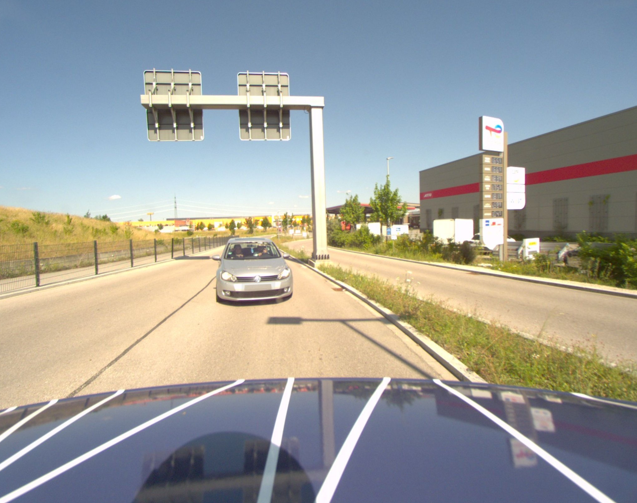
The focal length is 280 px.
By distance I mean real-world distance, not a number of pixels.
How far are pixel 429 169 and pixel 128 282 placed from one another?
38829 millimetres

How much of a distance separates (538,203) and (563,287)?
72.5 ft

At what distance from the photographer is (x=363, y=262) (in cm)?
1596

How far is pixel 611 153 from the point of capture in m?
21.2

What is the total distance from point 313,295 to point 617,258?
381 inches

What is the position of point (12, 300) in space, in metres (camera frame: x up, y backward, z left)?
(-1.30, -6.77, 8.06)

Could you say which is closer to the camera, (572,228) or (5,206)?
(572,228)

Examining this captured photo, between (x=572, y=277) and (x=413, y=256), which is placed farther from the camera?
(x=413, y=256)

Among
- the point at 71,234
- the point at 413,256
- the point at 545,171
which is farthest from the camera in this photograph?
the point at 545,171

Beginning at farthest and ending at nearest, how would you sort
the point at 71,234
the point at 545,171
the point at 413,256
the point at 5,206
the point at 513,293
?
the point at 5,206, the point at 545,171, the point at 71,234, the point at 413,256, the point at 513,293

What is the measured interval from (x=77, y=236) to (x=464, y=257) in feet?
100

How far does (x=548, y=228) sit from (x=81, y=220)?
151 feet

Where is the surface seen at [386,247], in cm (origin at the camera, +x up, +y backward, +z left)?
(34, -2205, -502)

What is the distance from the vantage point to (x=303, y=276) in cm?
1133

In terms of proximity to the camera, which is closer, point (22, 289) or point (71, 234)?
point (22, 289)

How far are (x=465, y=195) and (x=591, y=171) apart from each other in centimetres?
1183

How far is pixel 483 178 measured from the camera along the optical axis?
40.0 ft

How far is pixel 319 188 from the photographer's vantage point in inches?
487

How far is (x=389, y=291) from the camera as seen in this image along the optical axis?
678cm

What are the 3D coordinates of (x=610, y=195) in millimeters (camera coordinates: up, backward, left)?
(3926, -21507, -19982)

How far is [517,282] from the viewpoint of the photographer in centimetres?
918

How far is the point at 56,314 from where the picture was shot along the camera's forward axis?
5.69 metres

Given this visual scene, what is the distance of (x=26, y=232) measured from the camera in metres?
18.8
